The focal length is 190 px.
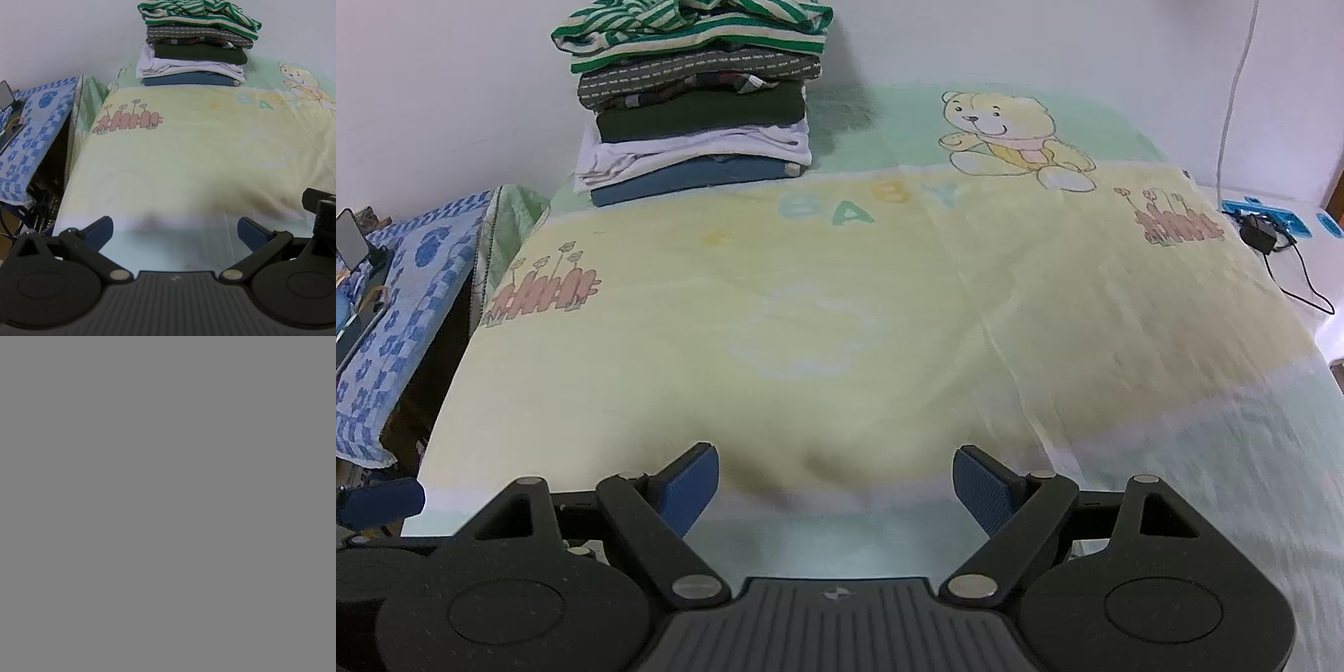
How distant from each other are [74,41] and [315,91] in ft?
2.554

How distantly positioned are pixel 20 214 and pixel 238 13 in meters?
1.149

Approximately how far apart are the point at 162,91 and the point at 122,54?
29.1 cm

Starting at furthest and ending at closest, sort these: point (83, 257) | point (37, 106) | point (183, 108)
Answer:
point (37, 106), point (183, 108), point (83, 257)

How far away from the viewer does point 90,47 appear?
51.5 centimetres

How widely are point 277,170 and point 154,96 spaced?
28.1cm

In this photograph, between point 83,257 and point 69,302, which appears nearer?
point 69,302

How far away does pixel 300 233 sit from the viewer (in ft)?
0.642

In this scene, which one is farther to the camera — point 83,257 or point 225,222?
point 225,222

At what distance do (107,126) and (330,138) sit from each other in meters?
0.456

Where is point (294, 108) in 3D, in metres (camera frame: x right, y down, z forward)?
(0.286, -0.138, 0.355)

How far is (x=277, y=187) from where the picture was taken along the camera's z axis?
0.791ft

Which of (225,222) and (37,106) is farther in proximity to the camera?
(37,106)

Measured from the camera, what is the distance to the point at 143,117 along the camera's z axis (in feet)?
1.135

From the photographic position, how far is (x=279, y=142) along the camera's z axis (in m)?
0.293

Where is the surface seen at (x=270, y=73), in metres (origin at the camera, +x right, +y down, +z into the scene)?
(0.297, -0.281, 0.460)

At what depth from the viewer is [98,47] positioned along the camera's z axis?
0.518m

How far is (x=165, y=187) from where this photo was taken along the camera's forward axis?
0.836 ft

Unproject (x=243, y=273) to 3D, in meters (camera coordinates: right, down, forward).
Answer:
(0.027, 0.038, 0.058)

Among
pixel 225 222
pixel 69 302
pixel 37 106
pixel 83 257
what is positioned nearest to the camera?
pixel 69 302

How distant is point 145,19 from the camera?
327 millimetres

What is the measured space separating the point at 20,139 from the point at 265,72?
69.1 centimetres

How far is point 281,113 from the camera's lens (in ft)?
1.127
